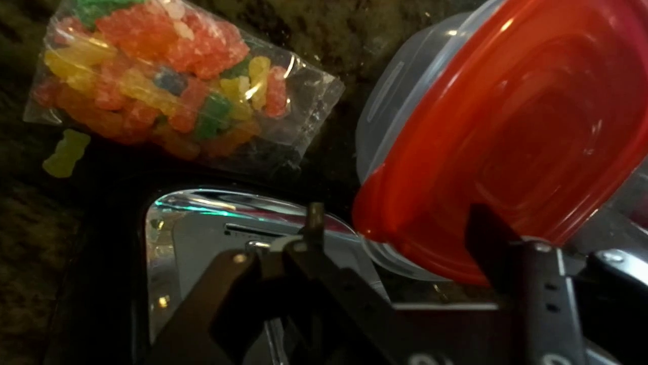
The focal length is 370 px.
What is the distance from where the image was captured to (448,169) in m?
0.176

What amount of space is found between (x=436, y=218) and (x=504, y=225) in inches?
2.25

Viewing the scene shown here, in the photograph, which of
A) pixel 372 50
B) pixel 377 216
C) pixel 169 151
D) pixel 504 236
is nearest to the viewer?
pixel 504 236

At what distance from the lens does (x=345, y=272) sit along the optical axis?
101 mm

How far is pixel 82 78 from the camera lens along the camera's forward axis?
17.0 cm

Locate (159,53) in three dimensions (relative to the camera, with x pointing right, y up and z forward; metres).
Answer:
(-0.079, 0.061, 0.175)

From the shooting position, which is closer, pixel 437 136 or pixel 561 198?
pixel 437 136

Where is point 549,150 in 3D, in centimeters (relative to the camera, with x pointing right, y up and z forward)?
(11.6, 1.7, 19.5)

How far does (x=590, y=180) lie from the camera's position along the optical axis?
0.211 meters

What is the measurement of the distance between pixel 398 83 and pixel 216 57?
0.096m

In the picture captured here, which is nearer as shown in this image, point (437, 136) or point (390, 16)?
point (437, 136)

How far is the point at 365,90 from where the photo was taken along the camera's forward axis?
0.793ft

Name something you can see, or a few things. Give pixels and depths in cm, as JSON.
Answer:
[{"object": "loose yellow-green gummy", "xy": [65, 152], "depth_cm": 19.8}, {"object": "lid", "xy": [507, 132], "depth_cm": 17.9}]

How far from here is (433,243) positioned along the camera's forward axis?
204 mm

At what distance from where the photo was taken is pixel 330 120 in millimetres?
245

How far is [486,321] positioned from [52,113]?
0.657 ft

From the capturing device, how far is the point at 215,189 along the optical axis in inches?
8.01

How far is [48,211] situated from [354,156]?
0.191 meters
